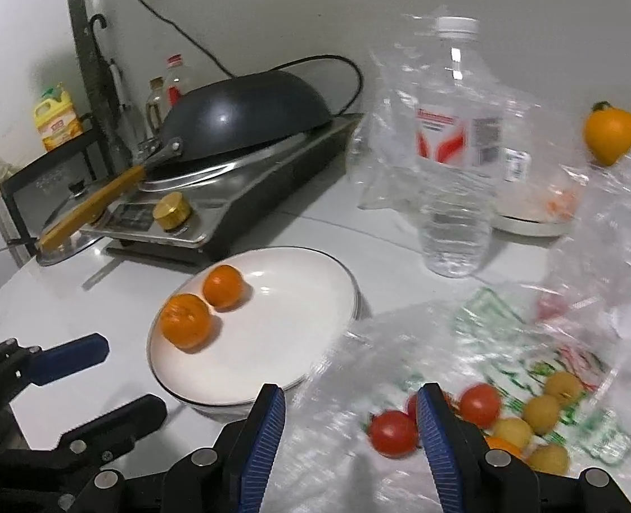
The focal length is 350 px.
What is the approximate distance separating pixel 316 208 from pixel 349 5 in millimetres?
395

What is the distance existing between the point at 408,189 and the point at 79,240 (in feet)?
2.121

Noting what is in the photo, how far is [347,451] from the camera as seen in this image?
185 millimetres

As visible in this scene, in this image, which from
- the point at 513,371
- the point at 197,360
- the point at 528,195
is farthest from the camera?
the point at 528,195

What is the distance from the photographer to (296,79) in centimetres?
51.2

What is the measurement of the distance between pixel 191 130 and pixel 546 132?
1.456 ft

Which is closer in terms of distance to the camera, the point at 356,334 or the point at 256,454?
the point at 256,454

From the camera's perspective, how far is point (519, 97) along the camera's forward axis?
28.4 cm

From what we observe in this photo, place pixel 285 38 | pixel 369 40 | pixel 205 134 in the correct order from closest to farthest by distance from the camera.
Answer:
pixel 205 134 < pixel 369 40 < pixel 285 38

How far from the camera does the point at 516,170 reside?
0.308 meters

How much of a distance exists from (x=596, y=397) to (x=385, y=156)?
28.5 cm

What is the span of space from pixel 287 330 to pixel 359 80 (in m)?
0.505

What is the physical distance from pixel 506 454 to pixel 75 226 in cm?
48.8

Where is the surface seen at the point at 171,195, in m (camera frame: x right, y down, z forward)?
(-0.152, -0.067, 0.341)

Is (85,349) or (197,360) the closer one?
(85,349)

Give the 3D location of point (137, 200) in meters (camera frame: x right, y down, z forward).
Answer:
(-0.244, -0.083, 0.429)

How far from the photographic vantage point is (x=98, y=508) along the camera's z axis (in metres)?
0.049

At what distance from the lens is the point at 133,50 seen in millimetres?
799

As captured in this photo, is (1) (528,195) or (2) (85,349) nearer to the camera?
(2) (85,349)

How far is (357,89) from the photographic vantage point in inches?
23.33

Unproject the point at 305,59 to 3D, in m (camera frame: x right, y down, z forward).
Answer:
(-0.029, -0.385, 0.601)

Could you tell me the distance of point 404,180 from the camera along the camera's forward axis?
376mm

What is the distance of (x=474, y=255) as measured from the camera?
0.285 metres
